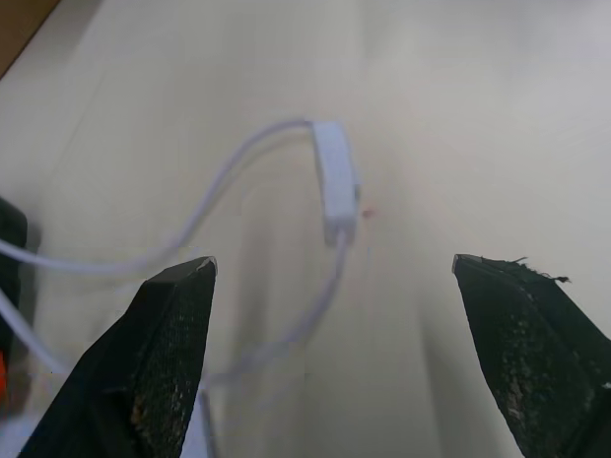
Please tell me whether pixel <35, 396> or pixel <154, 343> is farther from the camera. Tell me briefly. Pixel <35, 396> is more distant.
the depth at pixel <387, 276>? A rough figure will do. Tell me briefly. That's 166 mm.
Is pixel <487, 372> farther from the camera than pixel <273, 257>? Nope.
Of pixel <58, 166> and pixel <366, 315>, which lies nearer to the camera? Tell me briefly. pixel <366, 315>
